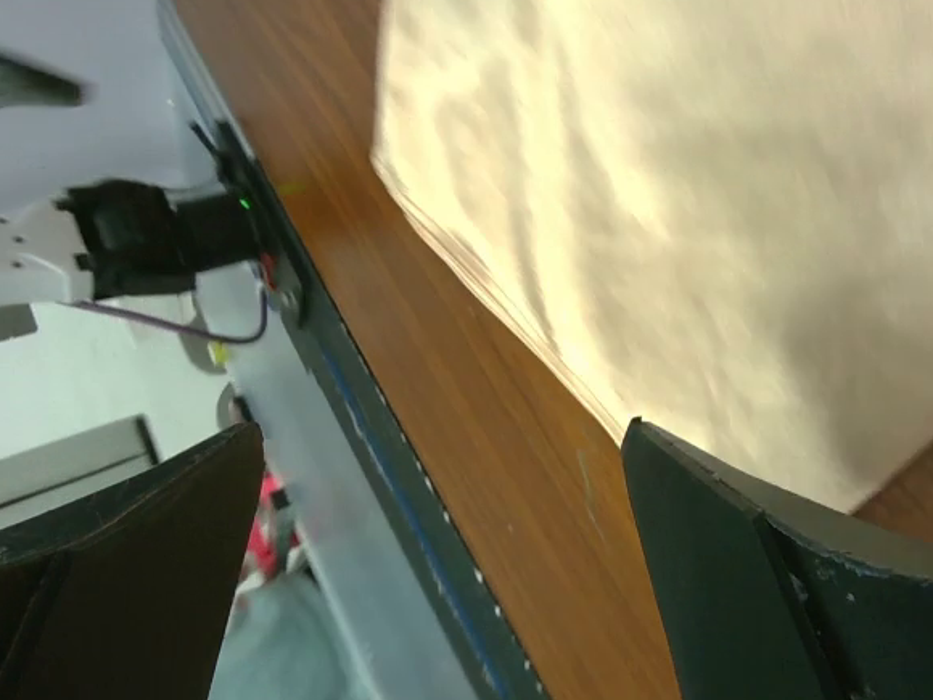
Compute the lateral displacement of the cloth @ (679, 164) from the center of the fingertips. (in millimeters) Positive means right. 64
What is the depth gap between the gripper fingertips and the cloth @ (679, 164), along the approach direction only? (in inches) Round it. 3
